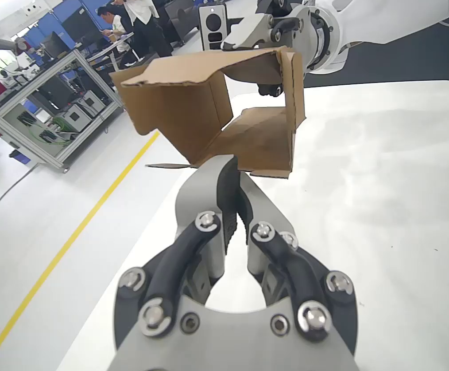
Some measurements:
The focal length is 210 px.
Let me know the depth of the spot at (385,324).
Answer: The picture puts the spot at (385,324) at a depth of 25 cm.
Let me know the depth of the spot at (66,316).
Answer: The picture puts the spot at (66,316) at a depth of 135 cm.
Let me know the depth of the spot at (104,141).
Answer: The picture puts the spot at (104,141) at a depth of 263 cm.
Let me know the depth of the spot at (123,229).
Answer: The picture puts the spot at (123,229) at a depth of 159 cm.
Let me know the depth of the spot at (209,205).
Answer: The picture puts the spot at (209,205) at a depth of 10 cm.
Let me know the depth of the spot at (65,72).
Answer: The picture puts the spot at (65,72) at a depth of 292 cm.
What's the length of the vector from the spot at (104,141) to the spot at (209,205)?
Answer: In the real scene, the spot at (104,141) and the spot at (209,205) are separated by 299 cm, point to point.
Along the viewing direction, how far away is the spot at (296,190)?
Answer: Along the camera's viewing axis, the spot at (296,190) is 42 cm out.
